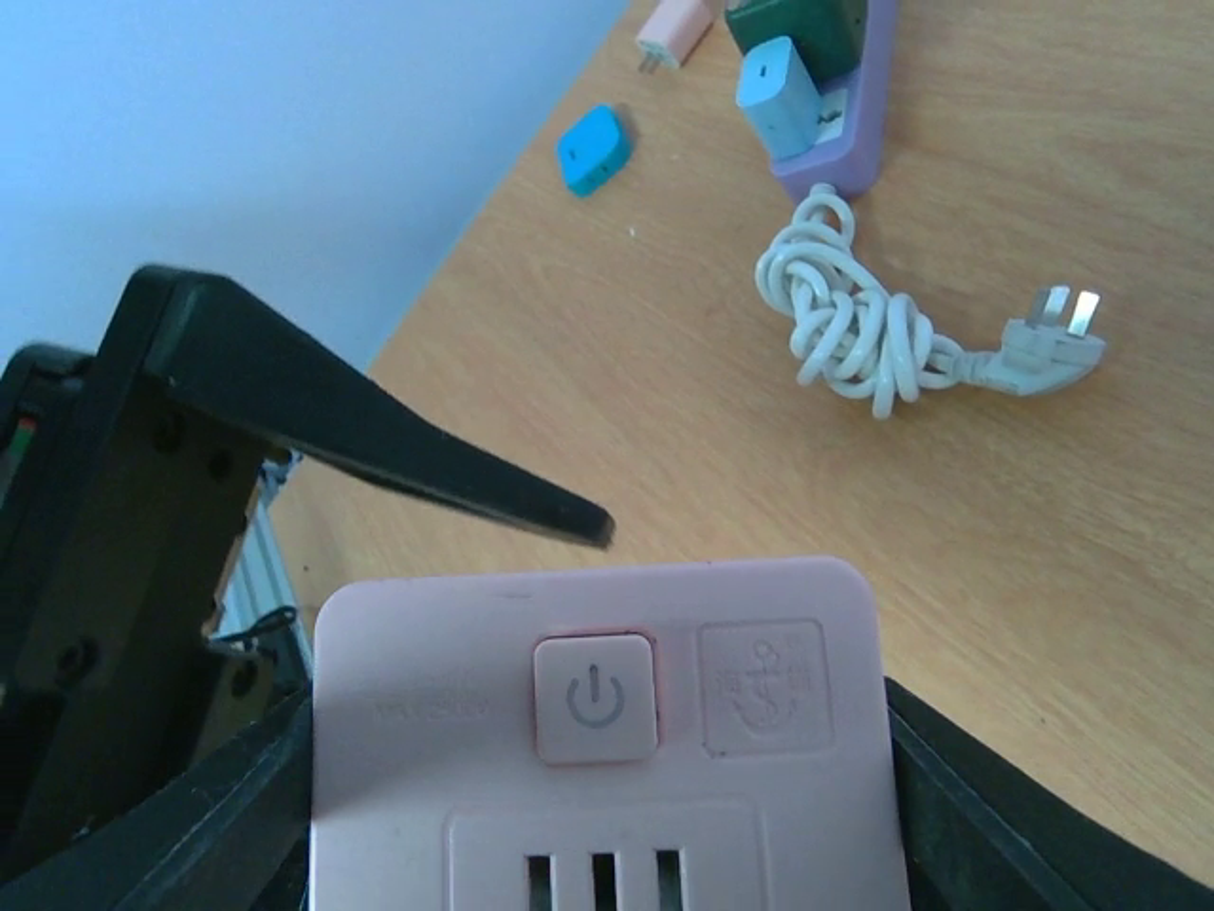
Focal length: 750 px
Query: If you measured the light-blue plug at [778, 93] with a tape, what would you get along its longest side? Tell me briefly.
Result: It's 5.9 cm long.
Query: How broad is the light-blue plug at [778, 93]? Tell me briefly.
Result: It measures about 4.0 cm.
